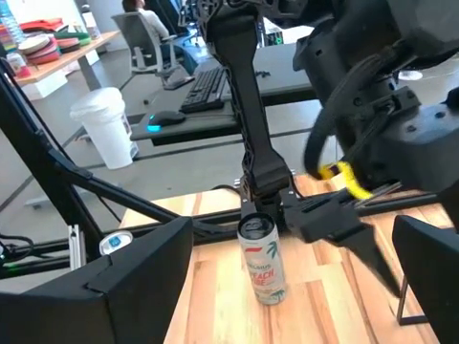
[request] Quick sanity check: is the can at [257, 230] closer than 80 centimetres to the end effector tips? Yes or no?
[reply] Yes
